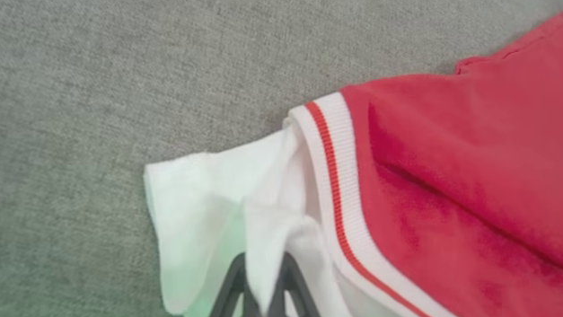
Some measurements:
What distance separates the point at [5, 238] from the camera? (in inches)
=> Around 4.0 in.
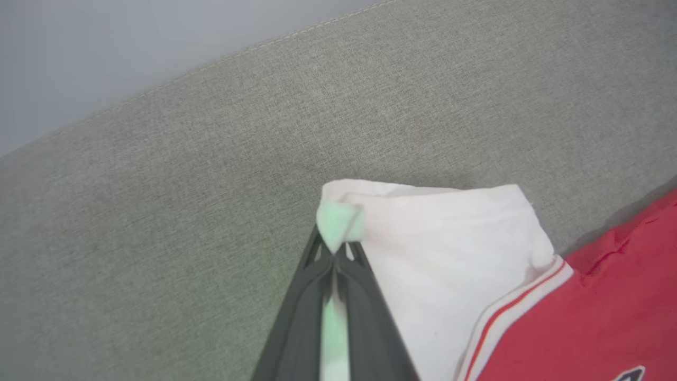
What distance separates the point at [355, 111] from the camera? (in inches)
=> Around 6.3 in.
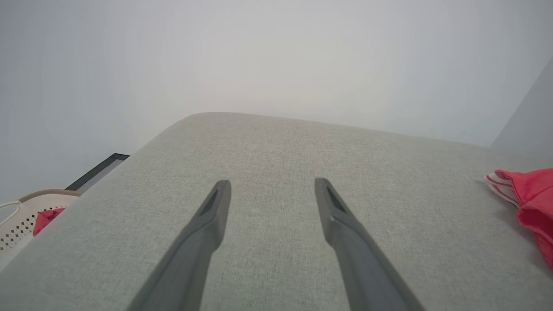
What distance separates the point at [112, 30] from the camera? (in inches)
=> Around 24.5 in.
